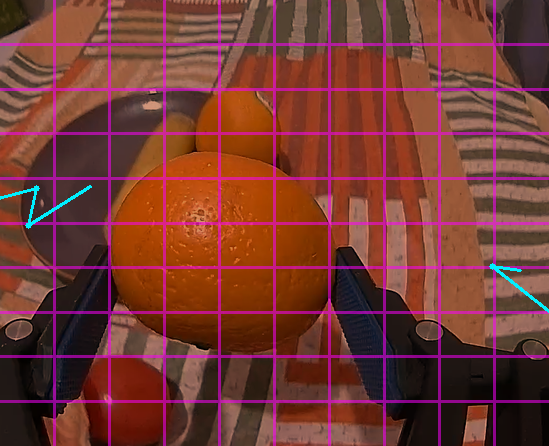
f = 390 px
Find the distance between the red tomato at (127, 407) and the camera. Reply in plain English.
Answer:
The camera sees the red tomato at (127, 407) at a depth of 149 mm.
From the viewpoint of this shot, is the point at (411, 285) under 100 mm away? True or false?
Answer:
false
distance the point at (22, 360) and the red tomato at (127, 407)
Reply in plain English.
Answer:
The vector from the point at (22, 360) to the red tomato at (127, 407) has a length of 101 mm.
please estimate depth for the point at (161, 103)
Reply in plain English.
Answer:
Measured from the camera, the point at (161, 103) is 309 mm away.
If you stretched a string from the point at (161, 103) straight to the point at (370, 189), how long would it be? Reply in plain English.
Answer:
The estimated distance from the point at (370, 189) to the point at (161, 103) is 188 mm.
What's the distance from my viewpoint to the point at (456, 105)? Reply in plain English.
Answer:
Seen from the camera, the point at (456, 105) lies at a depth of 308 mm.
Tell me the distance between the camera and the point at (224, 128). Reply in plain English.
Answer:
Seen from the camera, the point at (224, 128) lies at a depth of 237 mm.
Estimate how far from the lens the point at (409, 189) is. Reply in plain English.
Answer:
The point at (409, 189) sits 256 mm from the camera.
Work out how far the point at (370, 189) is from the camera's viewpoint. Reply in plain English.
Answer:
Seen from the camera, the point at (370, 189) lies at a depth of 258 mm.
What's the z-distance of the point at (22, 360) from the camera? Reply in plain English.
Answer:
The depth of the point at (22, 360) is 64 mm.
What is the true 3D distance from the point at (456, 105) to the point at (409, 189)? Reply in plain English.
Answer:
The point at (456, 105) and the point at (409, 189) are 117 mm apart.
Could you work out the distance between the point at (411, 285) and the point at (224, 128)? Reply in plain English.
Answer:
The vector from the point at (411, 285) to the point at (224, 128) has a length of 150 mm.
